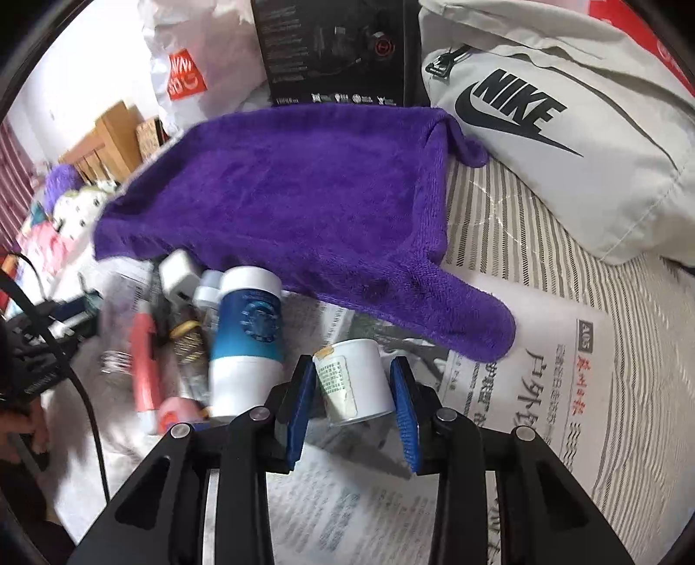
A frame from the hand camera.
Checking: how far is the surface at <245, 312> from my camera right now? 11.6 cm
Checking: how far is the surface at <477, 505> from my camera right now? 3.9 cm
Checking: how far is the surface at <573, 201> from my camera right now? 14.9 cm
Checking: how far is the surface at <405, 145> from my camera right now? 22.3 cm
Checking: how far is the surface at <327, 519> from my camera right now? 9.2 cm
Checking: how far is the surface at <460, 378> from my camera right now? 12.3 cm
